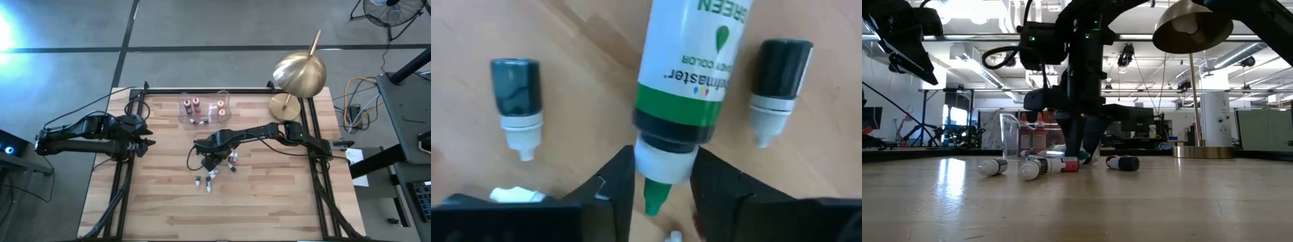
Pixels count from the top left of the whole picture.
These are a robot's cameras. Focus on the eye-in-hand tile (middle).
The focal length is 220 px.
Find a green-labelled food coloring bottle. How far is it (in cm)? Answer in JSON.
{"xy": [693, 67], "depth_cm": 7.5}
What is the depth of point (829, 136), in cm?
11.5
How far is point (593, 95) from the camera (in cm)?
10.9
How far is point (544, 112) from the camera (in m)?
0.11
